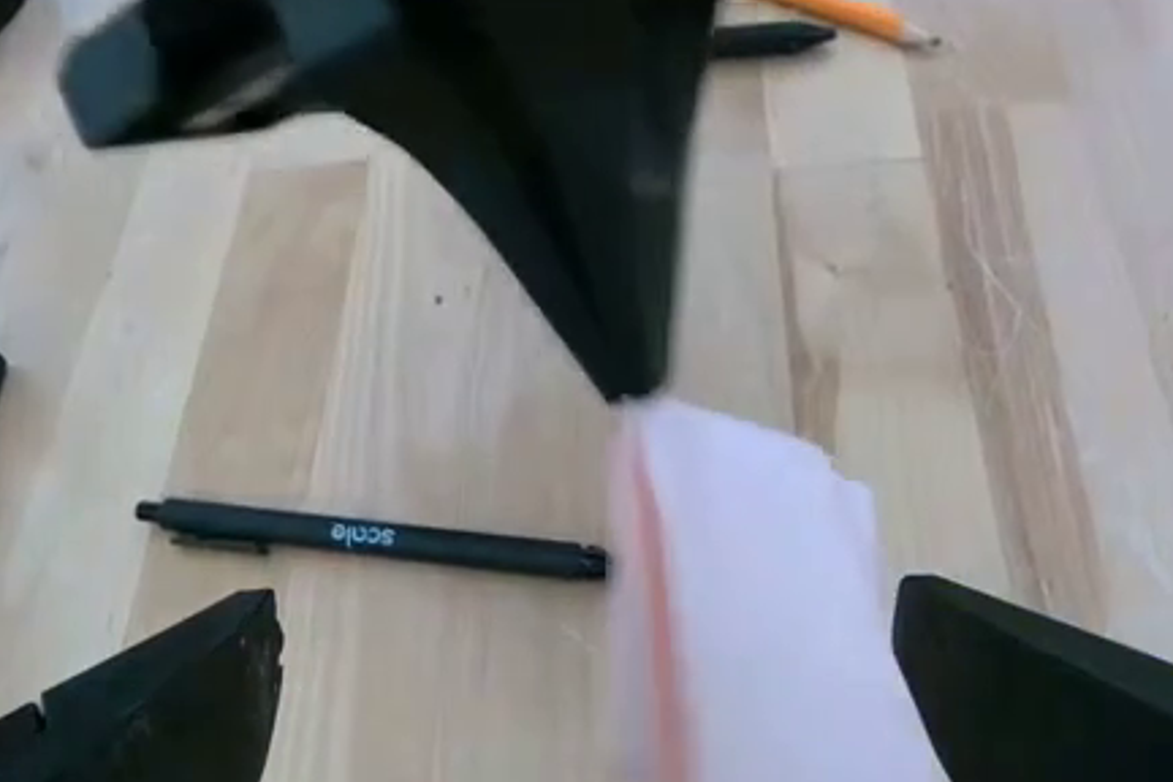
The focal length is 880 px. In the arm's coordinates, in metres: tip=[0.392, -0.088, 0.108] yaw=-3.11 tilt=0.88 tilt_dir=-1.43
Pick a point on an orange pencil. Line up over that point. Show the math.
Orange pencil: pixel (891, 28)
Where the gripper would land: (613, 776)
Error right in the image ≈ 0.113 m
Error up in the image ≈ 0.243 m
Image right, in the arm's axes = (cos(yaw), sin(yaw)) = (cos(-3.11), sin(-3.11)) = (-1.000, -0.032)
Image up, in the arm's axes = (-sin(yaw), cos(yaw)) = (0.032, -1.000)
Move = error right · image right + error up · image up = 0.113 · (-1.000, -0.032) + 0.243 · (0.032, -1.000) = (-0.105, -0.247) m
Goal = tip + move = (0.392, -0.088) + (-0.105, -0.247) = (0.287, -0.335) m
Distance to move = √((-0.105)² + (-0.247)²) = 0.268 m
Already lined up (within 0.02 m)? 0.268 ≥ 0.02, so no
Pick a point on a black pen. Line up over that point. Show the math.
Black pen: pixel (210, 525)
Where the gripper would land: (613, 776)
Error right in the image ≈ -0.112 m
Error up in the image ≈ 0.072 m
Image right, in the arm's axes = (cos(yaw), sin(yaw)) = (cos(-3.11), sin(-3.11)) = (-1.000, -0.032)
Image up, in the arm's axes = (-sin(yaw), cos(yaw)) = (0.032, -1.000)
Move = error right · image right + error up · image up = -0.112 · (-1.000, -0.032) + 0.072 · (0.032, -1.000) = (0.114, -0.068) m
Goal = tip + move = (0.392, -0.088) + (0.114, -0.068) = (0.506, -0.156) m
Distance to move = √(0.114² + (-0.068)²) = 0.133 m
Already lined up (within 0.02 m)? 0.133 ≥ 0.02, so no
